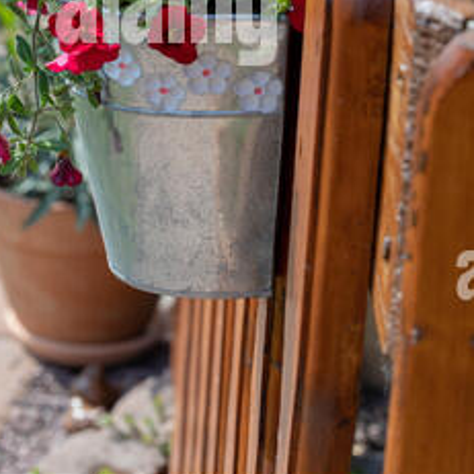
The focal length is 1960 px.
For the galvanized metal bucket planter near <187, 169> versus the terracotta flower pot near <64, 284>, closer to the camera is the galvanized metal bucket planter.
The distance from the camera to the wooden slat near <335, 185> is 991 millimeters.
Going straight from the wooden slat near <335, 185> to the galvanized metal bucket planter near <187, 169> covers 150 millimeters.
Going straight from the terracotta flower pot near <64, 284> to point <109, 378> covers 129 millimeters.
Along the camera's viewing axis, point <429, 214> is 908 millimeters out.
